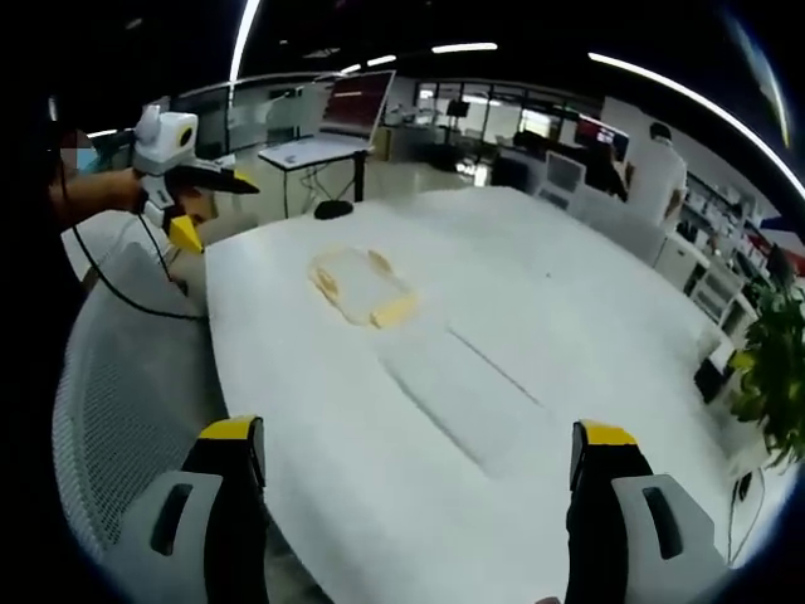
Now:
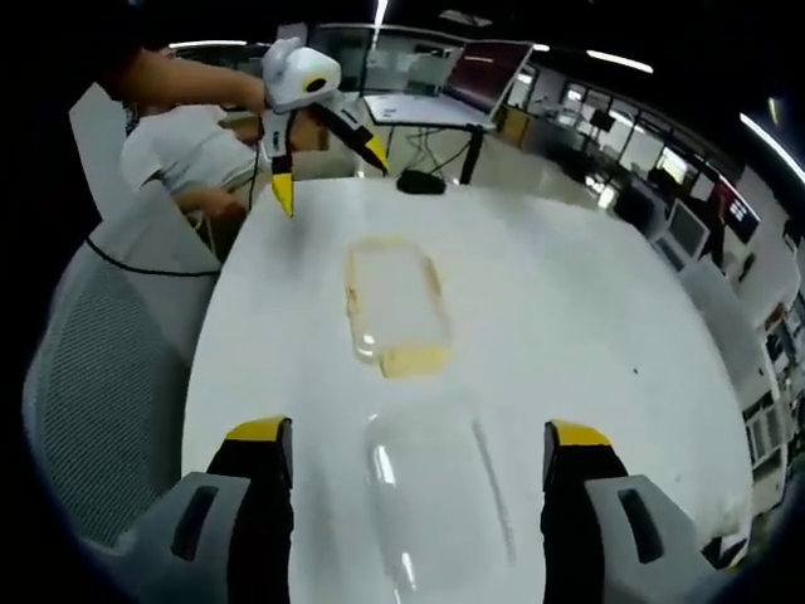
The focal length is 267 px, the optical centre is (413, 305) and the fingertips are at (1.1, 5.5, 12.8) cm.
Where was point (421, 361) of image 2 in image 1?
[401, 311]
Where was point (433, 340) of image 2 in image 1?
[401, 298]
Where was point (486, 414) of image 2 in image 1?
[459, 327]
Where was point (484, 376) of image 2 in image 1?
[446, 307]
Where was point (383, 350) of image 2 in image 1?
[369, 313]
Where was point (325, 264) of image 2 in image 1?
[292, 281]
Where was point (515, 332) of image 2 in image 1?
[454, 278]
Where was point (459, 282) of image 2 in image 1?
[403, 261]
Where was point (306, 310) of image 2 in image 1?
[297, 311]
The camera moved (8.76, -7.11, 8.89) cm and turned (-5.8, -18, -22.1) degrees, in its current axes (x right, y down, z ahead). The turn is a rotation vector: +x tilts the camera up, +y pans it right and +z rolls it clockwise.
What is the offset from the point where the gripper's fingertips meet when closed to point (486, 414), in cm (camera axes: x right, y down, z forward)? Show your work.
In image 1: (459, 327)
Lens distortion: too large to triangulate
Estimated depth: about 23.8 cm
Right of the camera: about 7.1 cm
Down from the camera: about 10.6 cm
Offset = (right, down, depth) - fingertips = (7.1, 10.6, 23.8) - (1.1, 5.5, 12.8) = (6.0, 5.1, 11.0) cm
Would closing now pinch that exact spot? no
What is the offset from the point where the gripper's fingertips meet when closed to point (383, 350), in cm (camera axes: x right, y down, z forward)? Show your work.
In image 1: (369, 313)
Lens distortion: small
Corrected for the turn = (369, 313) rotated by (5.8, 18, 22.1) degrees = (457, 285)
Shift in x = 457 - 383 = 74 px
Pixels from centre = 457 - 413 = 44 px
Depth = (focal length * move right - pixels from centre * move ahead) / shift = (267 * 8.76 - 44 * 8.89) / 74 = (2338.92 - 391.16) / 74 = 1947.76 / 74 = 26.3 cm
Right of the camera = (x - centre x) * depth / focal length = (383 - 413) * 26.3 / 267 = -3.0 cm
Down from the camera = (y - centre y) * depth / focal length = (350 - 305) * 26.3 / 267 = 4.4 cm
Offset = (right, down, depth) - fingertips = (-3.0, 4.4, 26.3) - (1.1, 5.5, 12.8) = (-4.1, -1.1, 13.5) cm
Would closing now pinch that exact spot? no
